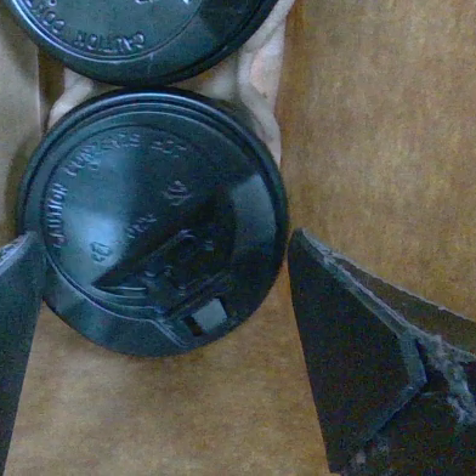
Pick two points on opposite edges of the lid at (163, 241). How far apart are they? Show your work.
Real size ≈ 7.7 cm
Edges: (109, 94), (202, 344)
Size in the image = √((202 − 109)² + (344 − 94)²) = 267 px
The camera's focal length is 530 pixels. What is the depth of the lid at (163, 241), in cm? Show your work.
Depth = focal length × real size ÷ size in the image = 530 × 7.7 ÷ 267 = 15.3 cm
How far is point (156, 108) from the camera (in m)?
0.141
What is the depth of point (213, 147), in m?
0.142
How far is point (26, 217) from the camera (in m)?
0.153
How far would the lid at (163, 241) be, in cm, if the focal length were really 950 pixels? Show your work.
Depth = focal length × real size ÷ size in the image = 950 × 7.7 ÷ 267 = 27.4 cm
